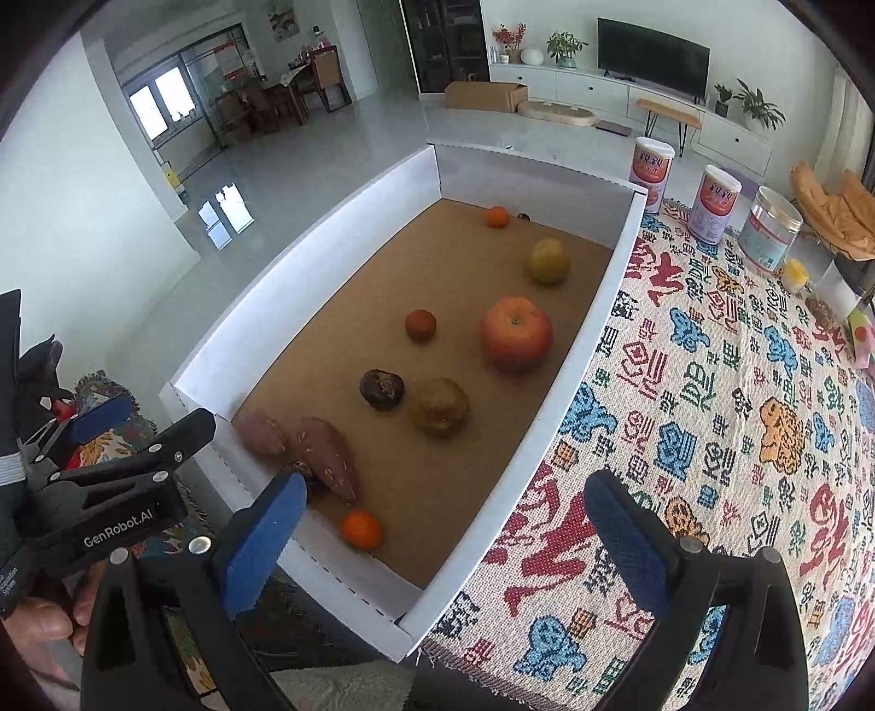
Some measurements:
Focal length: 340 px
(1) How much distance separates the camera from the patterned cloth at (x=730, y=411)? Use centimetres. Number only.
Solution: 25.6
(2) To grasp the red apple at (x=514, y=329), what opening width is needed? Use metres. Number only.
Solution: 0.064
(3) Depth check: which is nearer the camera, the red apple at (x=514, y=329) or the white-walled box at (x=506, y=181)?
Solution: red apple
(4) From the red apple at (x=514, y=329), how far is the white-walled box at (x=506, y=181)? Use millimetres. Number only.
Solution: 265
